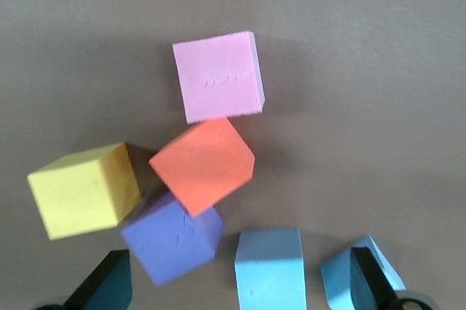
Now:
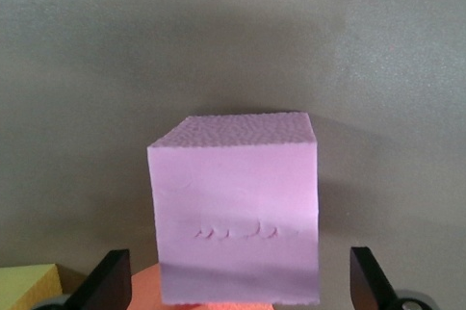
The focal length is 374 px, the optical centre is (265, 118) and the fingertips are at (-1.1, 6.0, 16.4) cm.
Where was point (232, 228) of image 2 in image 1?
[216, 79]
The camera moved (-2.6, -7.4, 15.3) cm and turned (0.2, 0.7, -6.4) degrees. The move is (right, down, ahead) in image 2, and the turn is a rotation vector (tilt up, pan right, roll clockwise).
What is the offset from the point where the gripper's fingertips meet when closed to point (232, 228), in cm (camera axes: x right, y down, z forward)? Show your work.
Same point in image 1: (216, 79)
Lens distortion: small
With the camera's turn undone = (216, 79) rotated by (-0.2, -0.7, 6.4) degrees = (216, 75)
Disparity in y = 75 − 228 = -153 px
Pixels from centre = 75 − 118 = -43 px
Depth = (focal length × move down − pixels from centre × move ahead) / disparity = (374 × (-7.4) − (-43) × 15.3) / (-153) = (-2767.6 − (-657.9)) / (-153) = -2109.7 / (-153) = 13.8 cm
Right of the camera = (x − centre x) × depth / focal length = (232 − 265) × 13.8 / 374 = -1.2 cm
Down from the camera = (y − centre y) × depth / focal length = (228 − 118) × 13.8 / 374 = 4.1 cm
Offset = (right, down, depth) − fingertips = (-1.2, 4.1, 13.8) − (-1.1, 6.0, 16.4) = (-0.1, -1.9, -2.6) cm
Between the fingers? no
